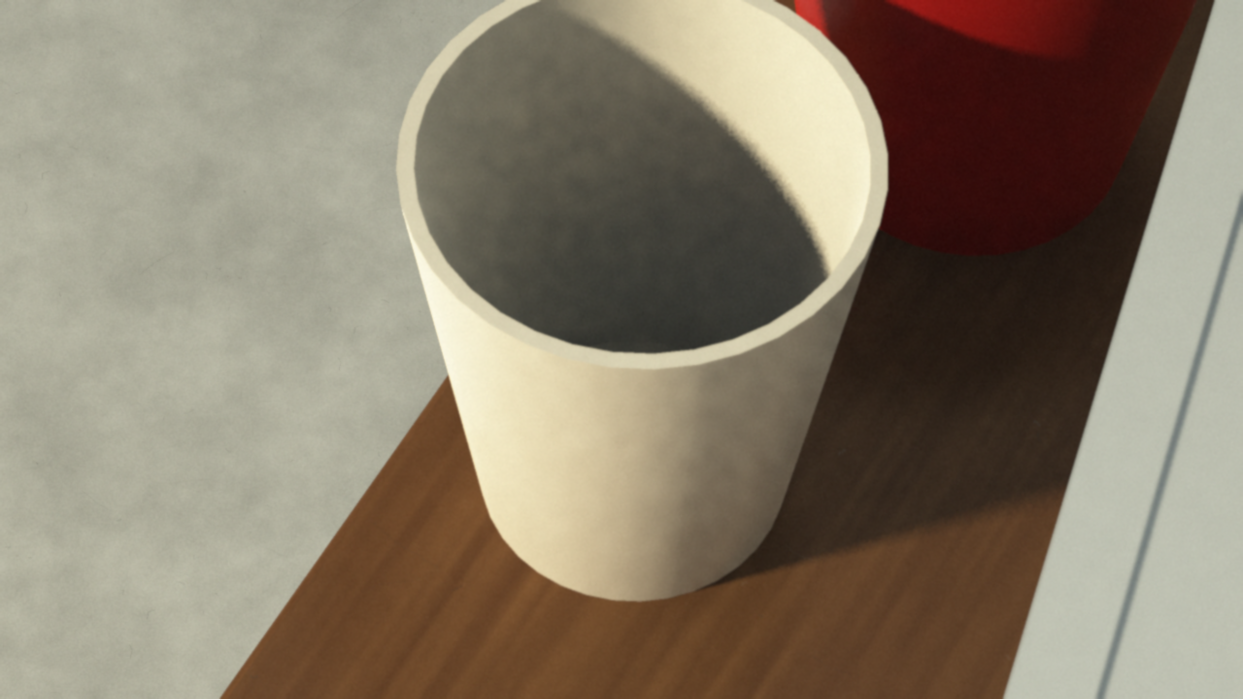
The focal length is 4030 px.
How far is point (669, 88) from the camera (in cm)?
72.9
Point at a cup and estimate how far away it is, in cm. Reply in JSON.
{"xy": [639, 246], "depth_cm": 76.2}
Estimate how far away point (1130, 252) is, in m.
0.801
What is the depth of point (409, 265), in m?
1.809
